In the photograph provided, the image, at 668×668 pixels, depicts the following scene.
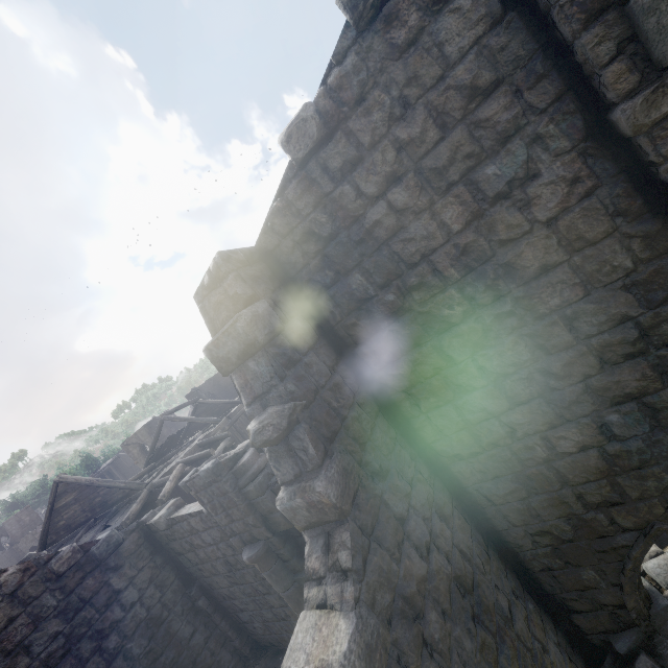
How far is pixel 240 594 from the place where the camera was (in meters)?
9.39

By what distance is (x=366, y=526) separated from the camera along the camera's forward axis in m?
3.64

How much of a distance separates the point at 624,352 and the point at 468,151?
2905 millimetres

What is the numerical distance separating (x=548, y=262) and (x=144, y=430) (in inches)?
1900

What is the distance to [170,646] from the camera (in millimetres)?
8992

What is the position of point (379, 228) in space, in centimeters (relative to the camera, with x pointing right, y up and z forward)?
(58, 136, 429)

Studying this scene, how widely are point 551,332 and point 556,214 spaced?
136 cm

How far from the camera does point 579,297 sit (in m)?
3.80

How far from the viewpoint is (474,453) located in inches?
198

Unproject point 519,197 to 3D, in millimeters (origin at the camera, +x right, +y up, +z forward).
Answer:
(2027, 1490, 3654)

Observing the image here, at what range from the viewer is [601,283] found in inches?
145

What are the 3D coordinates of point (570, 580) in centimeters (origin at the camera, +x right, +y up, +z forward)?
(374, -391, 529)

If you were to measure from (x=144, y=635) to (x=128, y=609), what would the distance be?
78 cm

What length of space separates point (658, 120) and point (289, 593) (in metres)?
9.43

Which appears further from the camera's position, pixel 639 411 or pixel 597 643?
pixel 597 643

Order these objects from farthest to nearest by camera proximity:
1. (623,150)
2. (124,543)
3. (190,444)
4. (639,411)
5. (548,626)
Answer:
1. (190,444)
2. (124,543)
3. (548,626)
4. (639,411)
5. (623,150)

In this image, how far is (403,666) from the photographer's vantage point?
3.04m

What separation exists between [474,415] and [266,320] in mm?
3222

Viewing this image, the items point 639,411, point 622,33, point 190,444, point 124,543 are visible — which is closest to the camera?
point 622,33

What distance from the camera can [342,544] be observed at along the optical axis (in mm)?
3420

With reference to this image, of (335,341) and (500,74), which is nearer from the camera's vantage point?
(500,74)

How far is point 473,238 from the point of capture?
13.0 feet
